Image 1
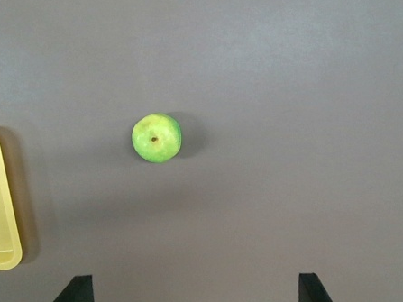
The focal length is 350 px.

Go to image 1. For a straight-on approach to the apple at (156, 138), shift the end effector 84 millimetres left and 39 millimetres up.
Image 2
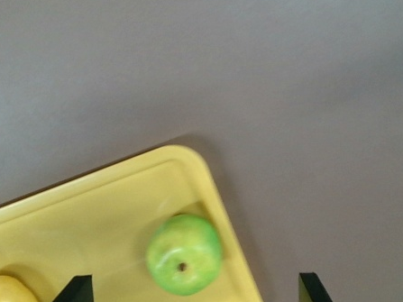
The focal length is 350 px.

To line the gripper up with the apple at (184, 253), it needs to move 22 millimetres left.
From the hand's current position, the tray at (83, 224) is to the left.
